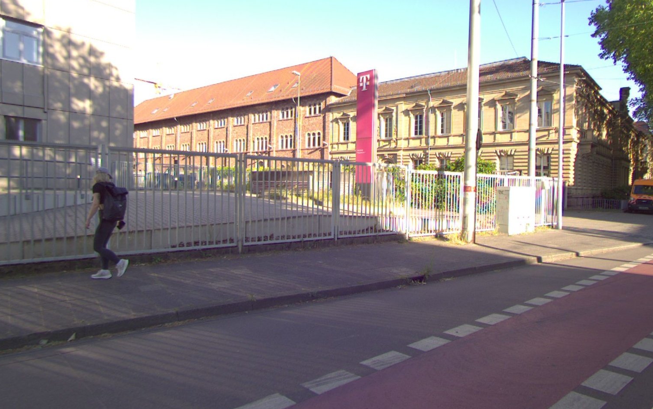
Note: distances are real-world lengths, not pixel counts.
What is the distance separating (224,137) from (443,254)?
54.3m

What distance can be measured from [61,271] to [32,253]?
0.55 metres

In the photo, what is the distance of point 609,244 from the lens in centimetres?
1248

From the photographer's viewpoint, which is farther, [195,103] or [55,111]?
[195,103]

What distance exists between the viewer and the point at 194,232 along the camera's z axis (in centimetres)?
864

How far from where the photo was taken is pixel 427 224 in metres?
13.0

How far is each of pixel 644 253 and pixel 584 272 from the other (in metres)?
4.19

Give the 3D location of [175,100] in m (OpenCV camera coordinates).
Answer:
(-26.41, -17.27, 73.97)

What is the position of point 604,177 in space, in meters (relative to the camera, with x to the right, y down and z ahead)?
(28.24, -2.66, 43.67)

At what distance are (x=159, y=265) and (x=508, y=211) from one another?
1112 cm

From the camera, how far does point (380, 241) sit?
11.0m

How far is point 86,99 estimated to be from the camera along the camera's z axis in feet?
87.2

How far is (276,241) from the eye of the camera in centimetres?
920

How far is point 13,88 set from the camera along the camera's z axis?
23.8 meters

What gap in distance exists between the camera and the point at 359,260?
850cm

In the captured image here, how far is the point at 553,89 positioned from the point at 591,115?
5.34m

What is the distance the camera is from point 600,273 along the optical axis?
8.45 m

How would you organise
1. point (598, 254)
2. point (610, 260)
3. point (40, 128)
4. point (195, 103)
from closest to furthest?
point (610, 260)
point (598, 254)
point (40, 128)
point (195, 103)

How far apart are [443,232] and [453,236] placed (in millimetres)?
761

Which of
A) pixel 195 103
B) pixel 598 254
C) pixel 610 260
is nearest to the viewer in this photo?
pixel 610 260

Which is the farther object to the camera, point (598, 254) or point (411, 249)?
point (598, 254)

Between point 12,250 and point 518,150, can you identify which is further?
point 518,150

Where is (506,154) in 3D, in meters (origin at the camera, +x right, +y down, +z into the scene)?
(15.10, -4.00, 36.05)
